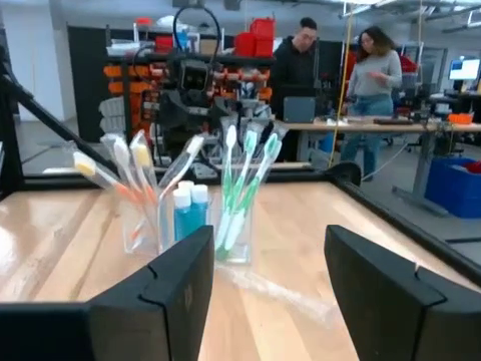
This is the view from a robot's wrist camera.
> Does reaching the toothbrush seen at 273,145 mean moving the hand left or right?
A. right
B. left
A
> What is the forward (approach-axis) distance from the jaw tips to the toothbrush seen at 273,145?
A. 399 millimetres
B. 268 millimetres
A
